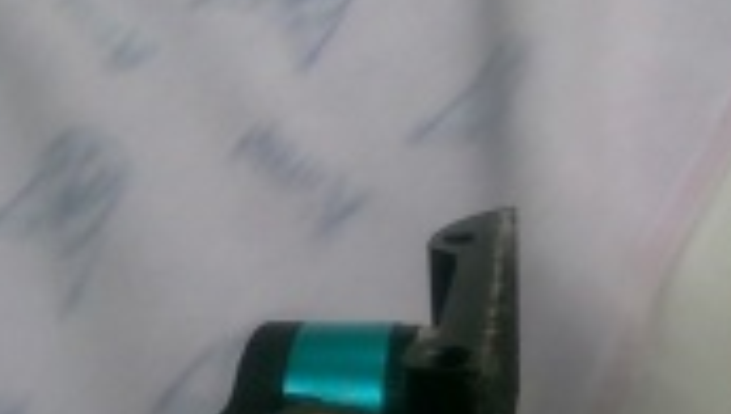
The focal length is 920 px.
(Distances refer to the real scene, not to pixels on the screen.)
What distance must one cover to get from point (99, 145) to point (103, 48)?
0.079ft

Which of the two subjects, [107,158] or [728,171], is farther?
[107,158]

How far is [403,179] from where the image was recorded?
167 millimetres

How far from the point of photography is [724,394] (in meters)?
0.134

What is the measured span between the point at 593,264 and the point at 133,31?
0.352 ft

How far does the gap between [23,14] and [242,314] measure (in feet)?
0.293

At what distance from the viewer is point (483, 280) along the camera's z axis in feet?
0.288

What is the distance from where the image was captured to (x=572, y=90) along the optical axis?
0.539 ft

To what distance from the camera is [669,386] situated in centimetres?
13.6

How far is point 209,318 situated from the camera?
0.531ft

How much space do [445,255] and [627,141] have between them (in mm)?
73

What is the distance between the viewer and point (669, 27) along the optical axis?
165 millimetres

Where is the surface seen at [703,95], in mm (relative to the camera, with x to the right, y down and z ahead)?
(60, -20, 157)

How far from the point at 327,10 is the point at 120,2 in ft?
0.146

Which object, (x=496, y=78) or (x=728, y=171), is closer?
(x=728, y=171)

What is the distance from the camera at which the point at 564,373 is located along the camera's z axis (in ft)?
0.461

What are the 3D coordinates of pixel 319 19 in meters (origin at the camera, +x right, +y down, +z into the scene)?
(-0.008, -0.037, 0.190)

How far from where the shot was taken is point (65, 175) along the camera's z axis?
0.183 metres

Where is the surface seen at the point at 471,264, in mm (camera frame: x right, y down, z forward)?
(11, 6, 92)

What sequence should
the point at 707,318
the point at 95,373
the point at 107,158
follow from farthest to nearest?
the point at 107,158 > the point at 95,373 > the point at 707,318

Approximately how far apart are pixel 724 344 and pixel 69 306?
111mm

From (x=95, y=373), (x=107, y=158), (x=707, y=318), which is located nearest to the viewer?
(x=707, y=318)

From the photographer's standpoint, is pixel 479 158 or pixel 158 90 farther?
pixel 158 90
